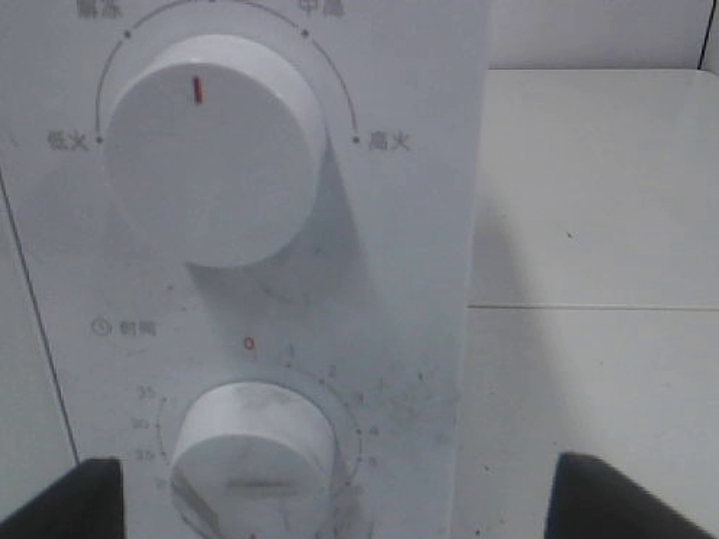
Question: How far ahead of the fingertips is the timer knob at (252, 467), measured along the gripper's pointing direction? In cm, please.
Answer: It's 3.2 centimeters.

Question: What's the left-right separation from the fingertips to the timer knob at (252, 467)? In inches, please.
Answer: It's 0.7 inches to the left.

